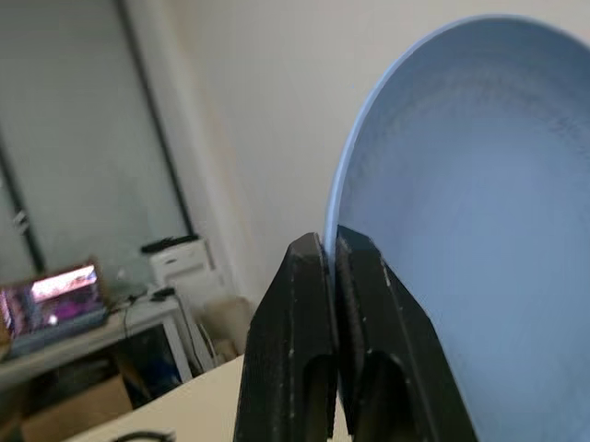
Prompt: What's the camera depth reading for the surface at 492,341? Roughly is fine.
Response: 13 centimetres, roughly.

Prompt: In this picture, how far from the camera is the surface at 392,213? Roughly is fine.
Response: Maybe 12 centimetres.

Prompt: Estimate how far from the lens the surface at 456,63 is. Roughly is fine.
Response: The surface at 456,63 sits about 13 centimetres away.

